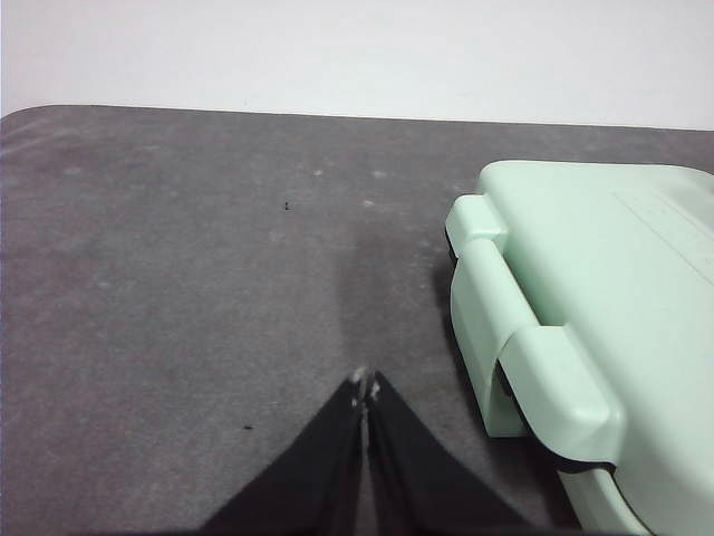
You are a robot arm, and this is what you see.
Question: Please verify whether the lens is less than 11 centimeters from the spot at pixel (107,455). Yes or no?
Answer: No.

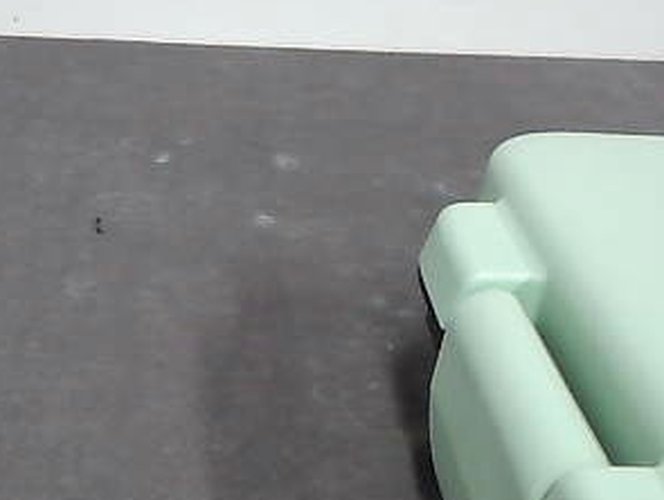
Question: Please verify whether the lens is less than 80 centimeters from the spot at pixel (300,336). Yes or no?
Answer: Yes.

